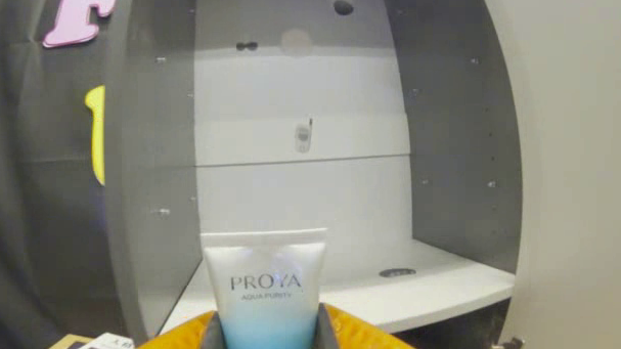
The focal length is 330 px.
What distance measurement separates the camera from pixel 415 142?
55.3cm

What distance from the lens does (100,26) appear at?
0.700 meters

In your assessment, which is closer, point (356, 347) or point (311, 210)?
point (356, 347)

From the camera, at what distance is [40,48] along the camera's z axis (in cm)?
63.8

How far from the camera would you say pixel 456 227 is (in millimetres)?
443

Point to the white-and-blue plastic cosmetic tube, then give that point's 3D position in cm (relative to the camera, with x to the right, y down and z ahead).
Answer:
(266, 320), at (-1.7, 7.2, 12.7)

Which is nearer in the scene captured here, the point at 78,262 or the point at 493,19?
the point at 493,19

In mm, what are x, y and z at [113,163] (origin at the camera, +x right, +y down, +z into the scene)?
(-140, -7, 203)

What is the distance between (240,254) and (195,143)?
0.429 metres

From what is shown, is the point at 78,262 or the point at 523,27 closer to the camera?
the point at 523,27

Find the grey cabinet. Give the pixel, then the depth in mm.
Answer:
(269, 85), 541 mm

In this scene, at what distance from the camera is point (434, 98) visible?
0.479 meters

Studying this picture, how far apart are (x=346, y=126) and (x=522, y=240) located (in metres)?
0.363

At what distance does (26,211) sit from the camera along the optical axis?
24.11 inches

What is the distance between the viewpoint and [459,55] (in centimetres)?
38.9

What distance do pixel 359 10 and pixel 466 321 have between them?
2.131 ft

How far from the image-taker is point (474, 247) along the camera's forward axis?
0.399 meters

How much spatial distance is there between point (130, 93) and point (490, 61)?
0.383 meters

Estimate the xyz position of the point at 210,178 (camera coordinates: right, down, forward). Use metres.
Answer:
(-0.164, 0.009, 0.519)
